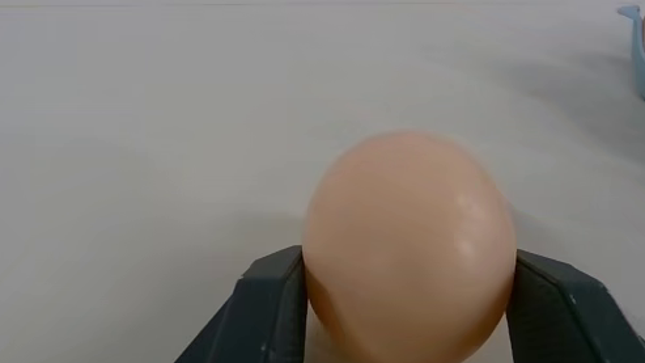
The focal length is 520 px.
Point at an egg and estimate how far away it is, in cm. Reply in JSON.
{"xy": [410, 233], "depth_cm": 8.4}
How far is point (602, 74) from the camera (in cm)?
21.6
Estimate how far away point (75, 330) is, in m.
0.094
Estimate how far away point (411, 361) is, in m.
0.088
